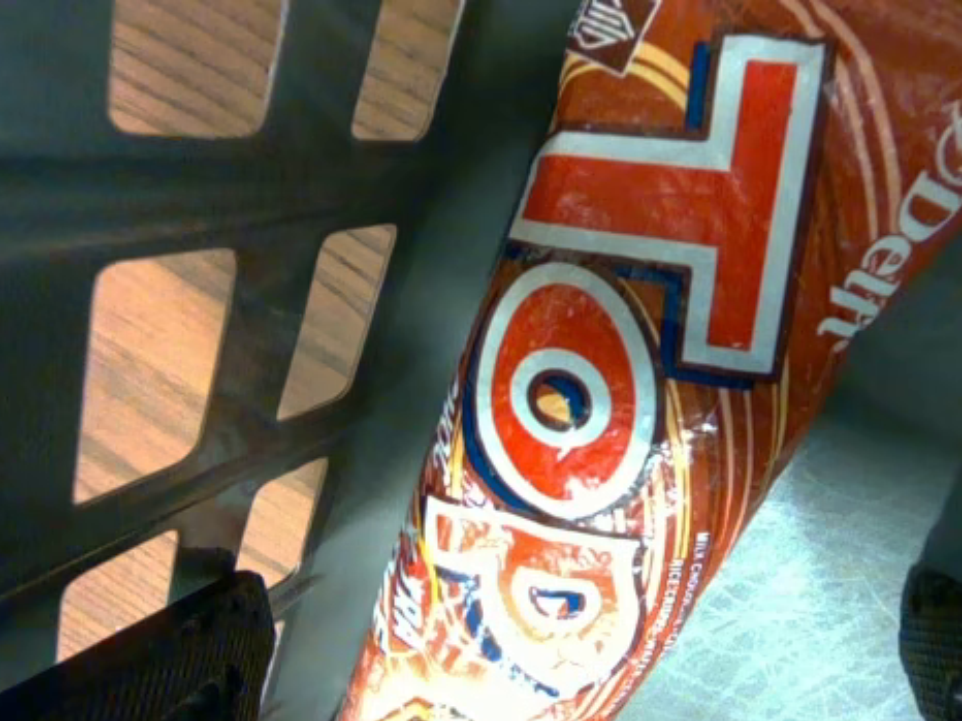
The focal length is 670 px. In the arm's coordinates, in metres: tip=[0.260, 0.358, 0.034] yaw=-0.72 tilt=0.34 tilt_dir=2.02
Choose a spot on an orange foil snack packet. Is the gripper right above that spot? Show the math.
Orange foil snack packet: at (787, 141)
Spot straight below the gripper: (575, 610)
Offset right in the picture ≈ 0.022 m
Offset up in the picture ≈ 0.063 m
Picture right, in the arm's axes = (cos(yaw), sin(yaw)) = (cos(-0.72), sin(-0.72)) = (0.752, -0.659)
Picture up, in the arm's axes = (-sin(yaw), cos(yaw)) = (0.659, 0.752)
Move = offset right · picture right + offset up · picture up = 0.022 · (0.752, -0.659) + 0.063 · (0.659, 0.752) = (0.058, 0.033) m
Goal = tip + move = (0.260, 0.358) + (0.058, 0.033) = (0.318, 0.391) m
Distance to move = √(0.058² + 0.033²) = 0.067 m
Lined up (within 0.02 m)? 0.067 ≥ 0.02, so no
